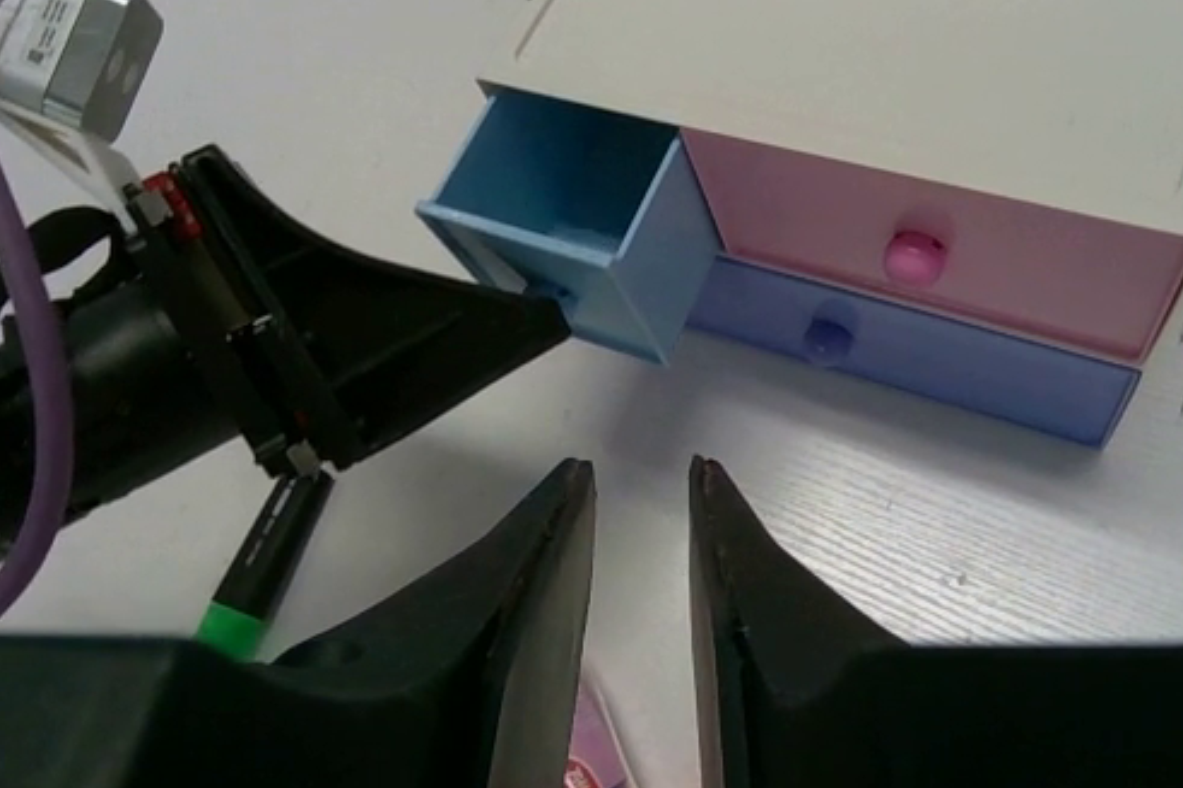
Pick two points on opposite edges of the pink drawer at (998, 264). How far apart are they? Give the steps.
Actual size ≈ 14.8 cm
Opposite edges: (710, 201), (1171, 302)
Apparent size = √((1171 - 710)² + (302 - 201)²) = 472 px
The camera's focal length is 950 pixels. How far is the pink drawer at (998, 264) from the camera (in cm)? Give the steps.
Depth = focal length × actual size / apparent size = 950 × 14.8 / 472 = 29.8 cm
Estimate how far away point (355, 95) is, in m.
0.57
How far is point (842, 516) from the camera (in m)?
0.39
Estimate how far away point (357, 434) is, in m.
0.28
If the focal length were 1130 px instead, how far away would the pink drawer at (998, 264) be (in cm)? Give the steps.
Depth = focal length × actual size / apparent size = 1130 × 14.8 / 472 = 35.4 cm
